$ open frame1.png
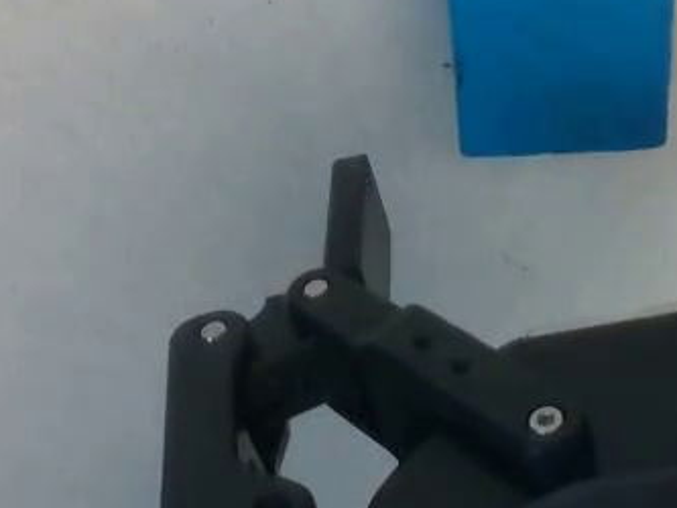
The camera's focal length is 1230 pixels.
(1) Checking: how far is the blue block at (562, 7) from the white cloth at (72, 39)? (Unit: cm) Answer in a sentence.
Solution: The actual distance between the blue block at (562, 7) and the white cloth at (72, 39) is close to 14.6 cm.
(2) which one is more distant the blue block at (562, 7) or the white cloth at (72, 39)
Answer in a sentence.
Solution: Between the blue block at (562, 7) and the white cloth at (72, 39), the more distant from the lens is the white cloth.
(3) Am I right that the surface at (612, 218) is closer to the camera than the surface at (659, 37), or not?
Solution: No
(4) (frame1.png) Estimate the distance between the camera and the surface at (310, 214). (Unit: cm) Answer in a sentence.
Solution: The camera sees the surface at (310, 214) at a depth of 37.9 cm.
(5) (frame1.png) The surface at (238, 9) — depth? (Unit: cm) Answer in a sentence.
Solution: The picture puts the surface at (238, 9) at a depth of 33.8 cm.
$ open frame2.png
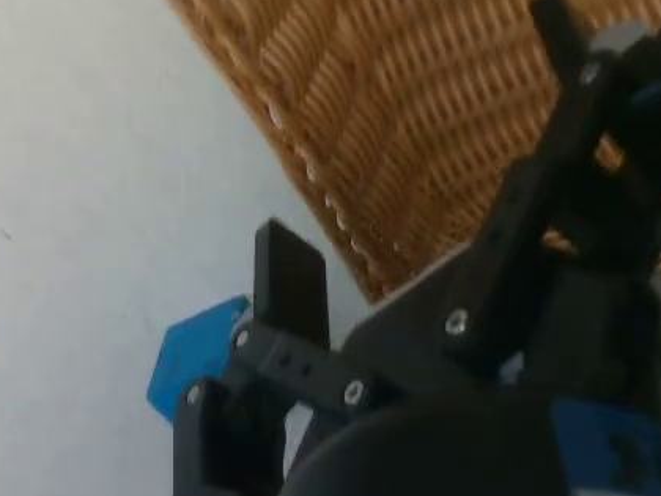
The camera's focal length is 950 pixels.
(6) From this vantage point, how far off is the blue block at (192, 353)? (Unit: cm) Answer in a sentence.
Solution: In camera coordinates, the blue block at (192, 353) has a depth of 45.3 cm.
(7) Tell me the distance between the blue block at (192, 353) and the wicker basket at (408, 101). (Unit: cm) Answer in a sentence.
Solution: The Euclidean distance from the blue block at (192, 353) to the wicker basket at (408, 101) measures 16.1 cm.
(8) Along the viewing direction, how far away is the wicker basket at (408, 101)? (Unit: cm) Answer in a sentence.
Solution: Along the camera's viewing axis, the wicker basket at (408, 101) is 38.4 cm out.
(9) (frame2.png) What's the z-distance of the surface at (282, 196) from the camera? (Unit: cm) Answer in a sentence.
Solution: From the lens, the surface at (282, 196) is about 43.2 cm away.
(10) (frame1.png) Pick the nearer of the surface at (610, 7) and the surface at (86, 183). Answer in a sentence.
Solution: Checking the surface at (610, 7) against the surface at (86, 183), the one with less depth is the surface at (610, 7).
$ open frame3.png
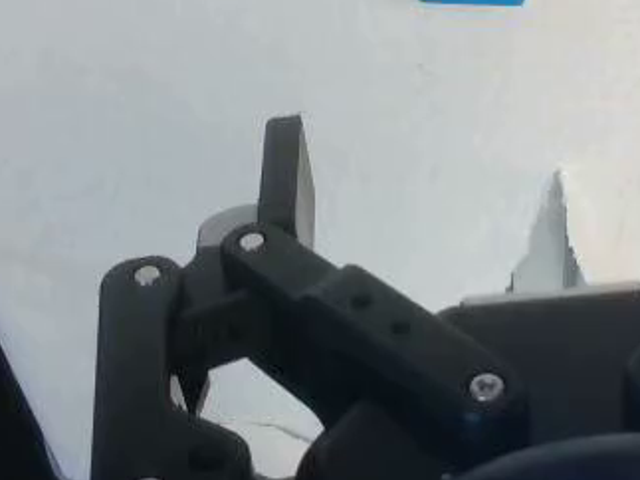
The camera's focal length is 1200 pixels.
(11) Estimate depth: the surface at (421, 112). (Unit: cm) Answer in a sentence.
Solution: The surface at (421, 112) has a depth from the camera of 66.7 cm.
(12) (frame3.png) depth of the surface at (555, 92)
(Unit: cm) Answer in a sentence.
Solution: The z-distance from the camera to the surface at (555, 92) is 65.3 cm.
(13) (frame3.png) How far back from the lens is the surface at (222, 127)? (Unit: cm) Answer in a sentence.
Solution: The distance from the camera to the surface at (222, 127) comes out to 68.1 cm.
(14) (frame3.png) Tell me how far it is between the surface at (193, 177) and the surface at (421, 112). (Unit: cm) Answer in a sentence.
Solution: The distance from the surface at (193, 177) to the surface at (421, 112) is 14.1 cm.
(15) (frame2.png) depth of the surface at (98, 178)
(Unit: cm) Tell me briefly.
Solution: The camera depth at the surface at (98, 178) is 43.4 cm.
